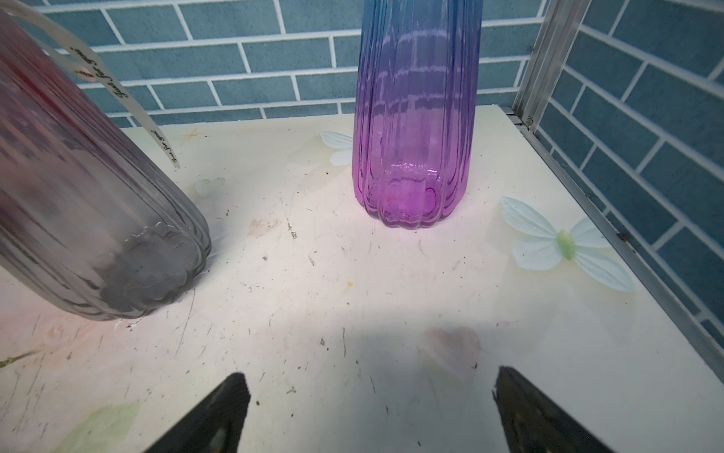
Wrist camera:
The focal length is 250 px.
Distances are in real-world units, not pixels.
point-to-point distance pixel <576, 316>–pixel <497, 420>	10 centimeters.
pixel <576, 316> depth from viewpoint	19 centimeters.
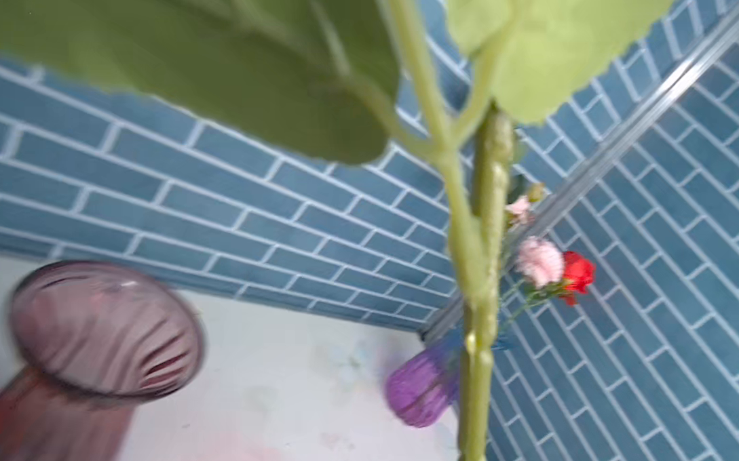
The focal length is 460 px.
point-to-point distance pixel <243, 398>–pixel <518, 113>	59 centimeters.
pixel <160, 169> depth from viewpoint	57 centimeters.
